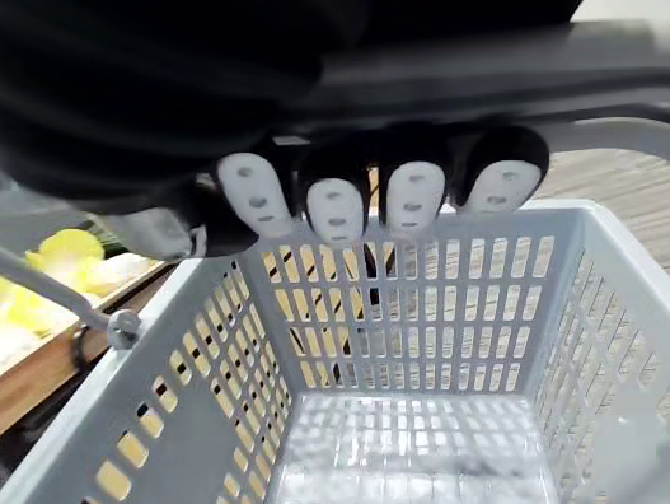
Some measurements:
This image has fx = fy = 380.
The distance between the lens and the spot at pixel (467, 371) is 36.6 cm.
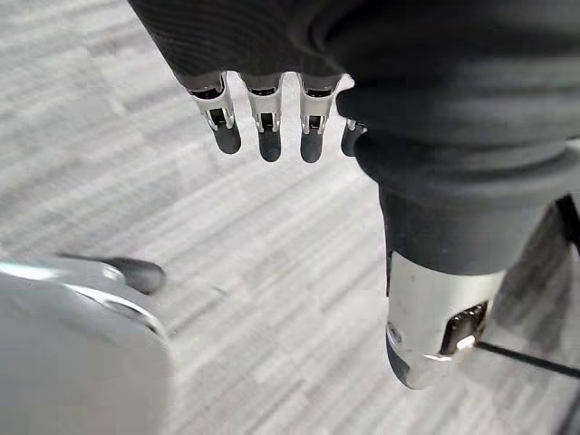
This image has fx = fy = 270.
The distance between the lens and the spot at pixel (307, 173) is 66.7 cm.
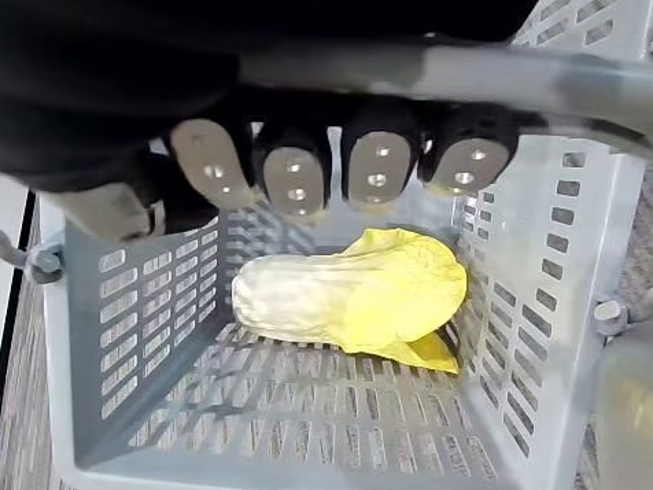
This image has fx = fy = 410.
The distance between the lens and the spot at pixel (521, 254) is 23.0 cm.
